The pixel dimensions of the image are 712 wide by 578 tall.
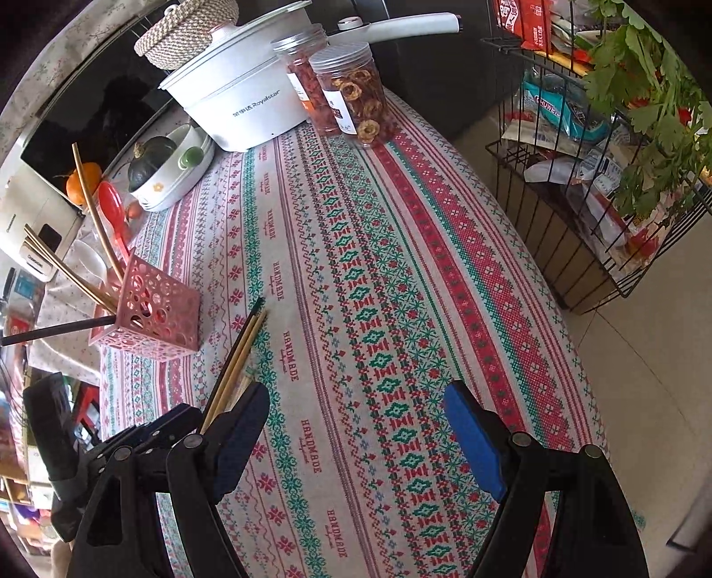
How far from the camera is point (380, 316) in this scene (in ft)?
0.639

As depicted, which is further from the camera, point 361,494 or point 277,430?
point 277,430

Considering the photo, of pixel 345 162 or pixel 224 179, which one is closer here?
pixel 345 162

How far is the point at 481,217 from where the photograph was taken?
0.631 ft

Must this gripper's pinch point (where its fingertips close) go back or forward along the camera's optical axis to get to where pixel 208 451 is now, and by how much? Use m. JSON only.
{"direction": "back", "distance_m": 0.062}

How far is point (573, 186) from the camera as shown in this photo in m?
0.227

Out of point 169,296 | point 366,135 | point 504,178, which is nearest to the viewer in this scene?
point 169,296

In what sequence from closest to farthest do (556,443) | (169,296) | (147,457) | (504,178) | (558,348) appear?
(147,457), (556,443), (558,348), (169,296), (504,178)

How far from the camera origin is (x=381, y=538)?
0.136 m

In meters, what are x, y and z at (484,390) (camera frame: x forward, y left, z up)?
(0.156, -0.080, -0.049)

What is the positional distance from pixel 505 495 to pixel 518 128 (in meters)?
0.404

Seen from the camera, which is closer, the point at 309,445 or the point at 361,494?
the point at 361,494

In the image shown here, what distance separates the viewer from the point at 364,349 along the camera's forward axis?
0.190m

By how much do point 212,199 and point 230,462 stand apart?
355 mm

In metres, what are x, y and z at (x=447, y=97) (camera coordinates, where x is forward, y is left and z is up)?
(0.466, -0.209, 0.503)

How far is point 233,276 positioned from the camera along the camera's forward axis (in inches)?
9.97

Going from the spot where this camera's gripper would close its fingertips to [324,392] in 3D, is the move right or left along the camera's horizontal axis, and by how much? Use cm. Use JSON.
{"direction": "left", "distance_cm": 2.5}

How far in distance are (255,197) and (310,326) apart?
7.21 inches

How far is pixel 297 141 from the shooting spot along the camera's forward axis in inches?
11.81

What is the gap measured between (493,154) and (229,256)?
396 mm

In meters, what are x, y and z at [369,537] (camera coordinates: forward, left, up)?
(0.139, -0.008, -0.151)

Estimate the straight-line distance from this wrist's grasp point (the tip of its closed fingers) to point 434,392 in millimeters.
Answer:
62

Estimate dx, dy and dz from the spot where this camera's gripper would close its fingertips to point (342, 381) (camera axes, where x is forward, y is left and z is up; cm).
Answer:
(5.8, 1.2, -1.1)

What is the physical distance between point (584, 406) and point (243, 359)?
10.26 inches

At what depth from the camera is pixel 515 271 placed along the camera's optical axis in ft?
0.558

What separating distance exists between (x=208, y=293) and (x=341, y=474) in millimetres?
216

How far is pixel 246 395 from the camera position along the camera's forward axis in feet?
0.328
